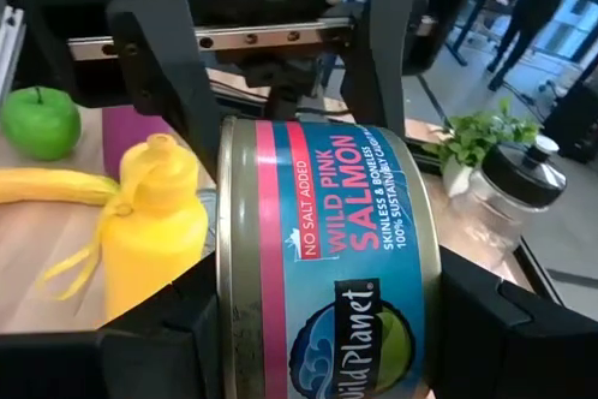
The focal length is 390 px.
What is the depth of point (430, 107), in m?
3.141
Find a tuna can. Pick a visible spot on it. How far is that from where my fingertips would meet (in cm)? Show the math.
Where the fingertips would meet: at (333, 254), depth ~ 10.9 cm
Tuna can: at (329, 262), depth ~ 7.5 cm
Ahead = object depth - fingertip depth = 7.5 - 10.9 = -3.4 cm
Right of the fingertips ~ -0.4 cm
Down from the fingertips ~ -0.4 cm
Distance = sqrt(ahead**2 + right**2 + down**2) = sqrt((-3.4)**2 + (-0.4)**2 + (-0.4)**2) = 3.4 cm
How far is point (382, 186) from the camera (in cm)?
8.3
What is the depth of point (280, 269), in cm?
7.4
